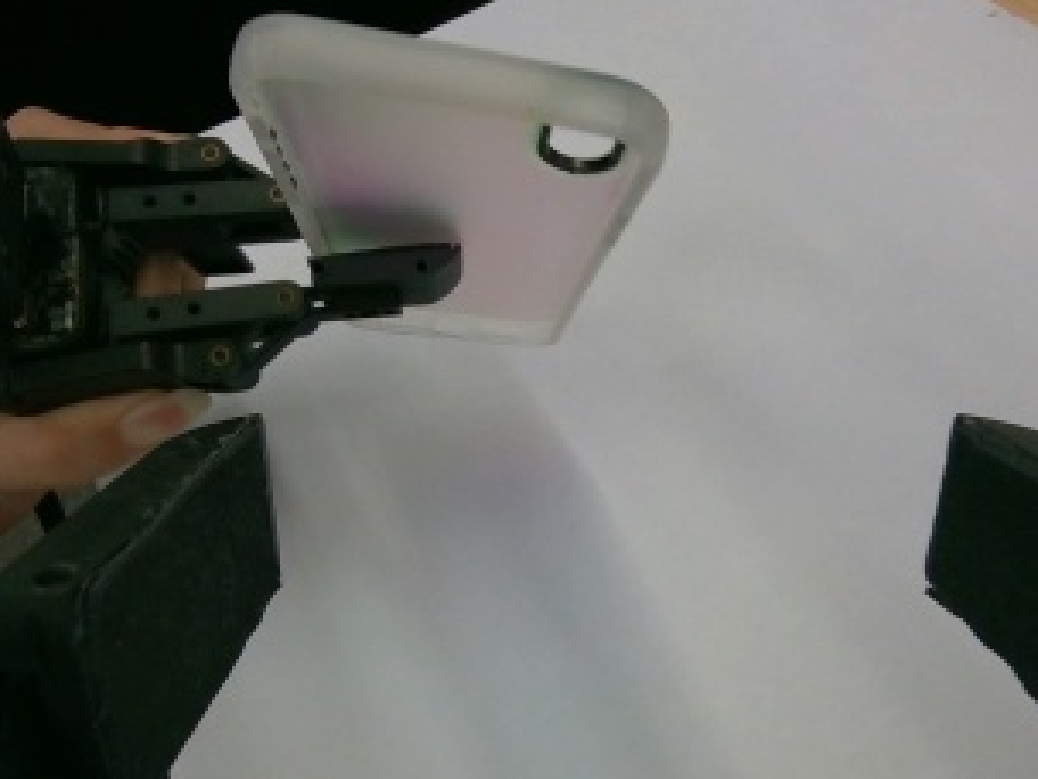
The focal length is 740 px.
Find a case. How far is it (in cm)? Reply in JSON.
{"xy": [452, 196], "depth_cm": 16.6}
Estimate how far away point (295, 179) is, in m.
0.162
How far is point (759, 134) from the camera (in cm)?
36.5
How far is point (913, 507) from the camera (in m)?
0.258
